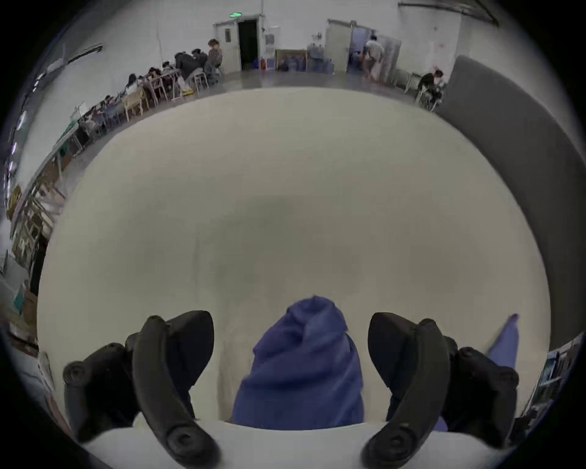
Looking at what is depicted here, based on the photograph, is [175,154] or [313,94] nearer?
[175,154]

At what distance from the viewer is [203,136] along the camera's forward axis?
0.333m

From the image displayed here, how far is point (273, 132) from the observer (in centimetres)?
32.9

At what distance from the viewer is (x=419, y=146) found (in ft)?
1.137

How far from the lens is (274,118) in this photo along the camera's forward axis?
36.9 cm

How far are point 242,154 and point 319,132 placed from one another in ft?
0.565

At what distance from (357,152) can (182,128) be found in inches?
19.29

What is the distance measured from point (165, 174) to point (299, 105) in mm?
417

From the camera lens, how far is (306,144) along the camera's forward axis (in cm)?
30.7

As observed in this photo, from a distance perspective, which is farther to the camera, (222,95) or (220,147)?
(222,95)

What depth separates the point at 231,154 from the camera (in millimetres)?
291

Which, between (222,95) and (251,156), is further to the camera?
(222,95)

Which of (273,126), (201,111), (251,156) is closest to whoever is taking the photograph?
(251,156)

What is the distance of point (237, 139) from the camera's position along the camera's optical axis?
317 mm

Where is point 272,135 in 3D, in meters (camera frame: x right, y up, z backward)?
(-0.044, 0.208, -0.322)

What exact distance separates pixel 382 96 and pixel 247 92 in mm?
640

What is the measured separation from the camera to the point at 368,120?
0.395 metres

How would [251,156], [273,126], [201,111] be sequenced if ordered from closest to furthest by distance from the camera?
[251,156], [273,126], [201,111]

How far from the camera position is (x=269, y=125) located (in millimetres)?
349

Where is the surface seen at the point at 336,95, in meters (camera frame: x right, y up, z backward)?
(0.171, 0.546, -0.521)

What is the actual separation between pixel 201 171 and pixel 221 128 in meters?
0.164

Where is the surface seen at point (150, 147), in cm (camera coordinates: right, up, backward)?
(-40.3, 25.0, -34.0)

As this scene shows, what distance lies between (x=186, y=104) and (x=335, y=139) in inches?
29.17
